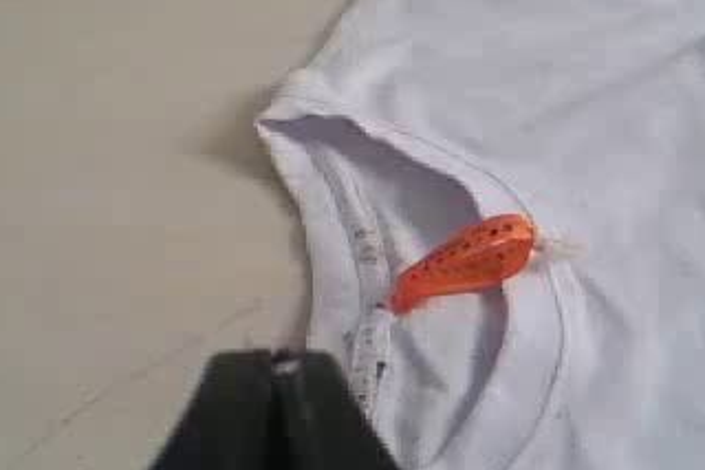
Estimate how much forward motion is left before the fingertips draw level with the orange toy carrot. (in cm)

Ignoring sideways offset, the orange toy carrot is ahead of the fingertips along the gripper's axis by 20.8 cm.

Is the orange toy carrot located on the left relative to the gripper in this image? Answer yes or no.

No

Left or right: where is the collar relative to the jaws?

Aligning the TCP with the collar requires a shift to the right.

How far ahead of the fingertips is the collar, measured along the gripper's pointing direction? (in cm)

Looking down the gripper's axis, the fingertips are behind the collar by 24.8 cm.

